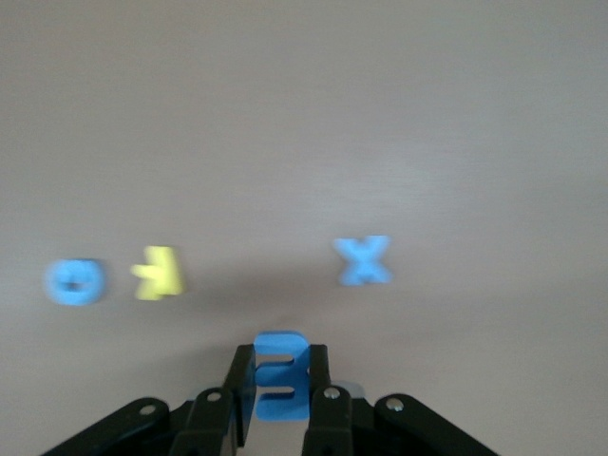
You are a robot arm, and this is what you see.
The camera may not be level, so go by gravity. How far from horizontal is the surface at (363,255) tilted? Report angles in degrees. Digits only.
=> 1
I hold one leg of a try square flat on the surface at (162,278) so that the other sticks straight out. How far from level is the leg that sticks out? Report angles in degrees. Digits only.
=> 90
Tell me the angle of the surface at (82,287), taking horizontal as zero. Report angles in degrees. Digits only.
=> 2
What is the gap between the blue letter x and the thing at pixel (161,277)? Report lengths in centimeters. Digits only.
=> 10.1
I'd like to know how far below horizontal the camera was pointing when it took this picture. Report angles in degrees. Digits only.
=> 87
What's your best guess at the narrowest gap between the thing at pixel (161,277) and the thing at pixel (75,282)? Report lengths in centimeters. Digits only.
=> 1.8
